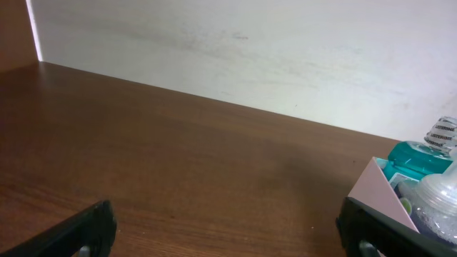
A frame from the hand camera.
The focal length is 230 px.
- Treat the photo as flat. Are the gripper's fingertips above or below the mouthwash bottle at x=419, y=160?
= below
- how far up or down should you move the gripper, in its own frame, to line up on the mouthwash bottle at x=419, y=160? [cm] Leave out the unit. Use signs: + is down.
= 8.6
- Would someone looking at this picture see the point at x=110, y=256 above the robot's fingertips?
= no
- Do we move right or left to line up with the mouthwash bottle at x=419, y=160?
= right
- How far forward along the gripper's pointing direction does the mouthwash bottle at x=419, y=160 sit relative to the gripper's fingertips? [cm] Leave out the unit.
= 16.6
